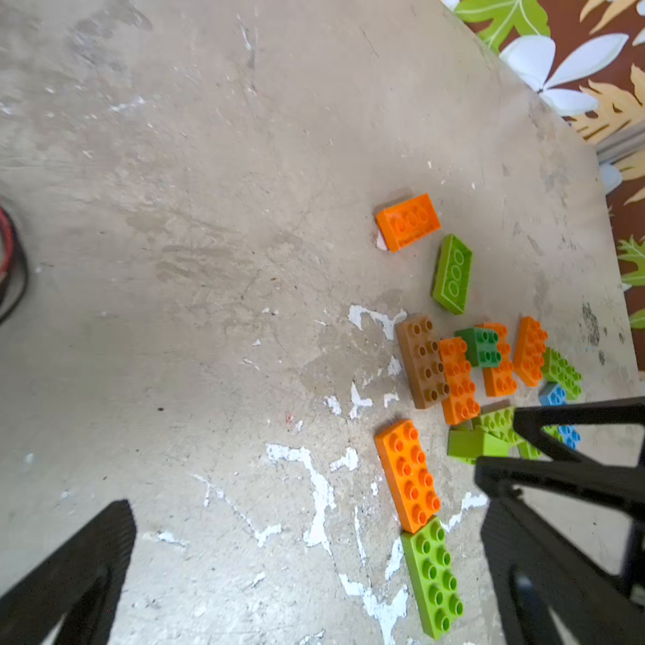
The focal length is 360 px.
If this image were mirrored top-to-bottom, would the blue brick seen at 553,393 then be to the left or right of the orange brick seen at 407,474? right
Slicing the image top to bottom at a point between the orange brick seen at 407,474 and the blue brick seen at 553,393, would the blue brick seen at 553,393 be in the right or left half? right
